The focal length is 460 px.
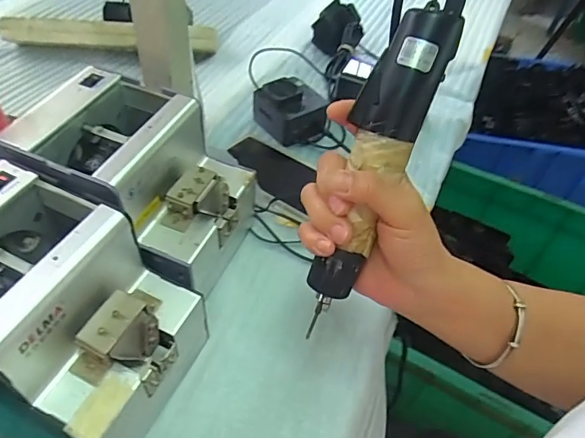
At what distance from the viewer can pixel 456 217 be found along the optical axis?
3.341 feet

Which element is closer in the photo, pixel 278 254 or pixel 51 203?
pixel 51 203

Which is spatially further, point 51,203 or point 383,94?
point 51,203

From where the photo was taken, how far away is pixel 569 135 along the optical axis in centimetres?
135.2

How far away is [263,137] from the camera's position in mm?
602

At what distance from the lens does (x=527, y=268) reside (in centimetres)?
103.1

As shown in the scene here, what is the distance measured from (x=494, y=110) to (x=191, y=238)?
4.119 ft

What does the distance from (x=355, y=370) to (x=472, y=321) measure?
119 mm

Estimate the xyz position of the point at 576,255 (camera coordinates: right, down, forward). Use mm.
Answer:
(574, 74, 955)

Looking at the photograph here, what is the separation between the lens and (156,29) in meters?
0.456

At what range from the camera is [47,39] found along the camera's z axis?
0.700 m

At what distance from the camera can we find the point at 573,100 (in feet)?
4.665

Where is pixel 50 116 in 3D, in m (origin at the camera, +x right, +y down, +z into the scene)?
(-0.204, -0.086, 0.383)

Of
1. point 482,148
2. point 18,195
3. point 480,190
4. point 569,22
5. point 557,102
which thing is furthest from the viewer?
point 569,22

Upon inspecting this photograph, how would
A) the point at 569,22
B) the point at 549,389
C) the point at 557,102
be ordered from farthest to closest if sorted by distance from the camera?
the point at 569,22, the point at 557,102, the point at 549,389

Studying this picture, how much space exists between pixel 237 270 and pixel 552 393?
0.962 feet

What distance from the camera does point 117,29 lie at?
0.692m

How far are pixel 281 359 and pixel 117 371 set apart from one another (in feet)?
0.492

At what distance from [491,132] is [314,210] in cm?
111.2

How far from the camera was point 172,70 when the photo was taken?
493 millimetres

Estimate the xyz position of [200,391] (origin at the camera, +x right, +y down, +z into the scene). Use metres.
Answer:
(-0.076, 0.142, 0.378)

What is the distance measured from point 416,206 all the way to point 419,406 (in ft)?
1.840

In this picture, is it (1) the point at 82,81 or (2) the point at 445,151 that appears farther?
(2) the point at 445,151
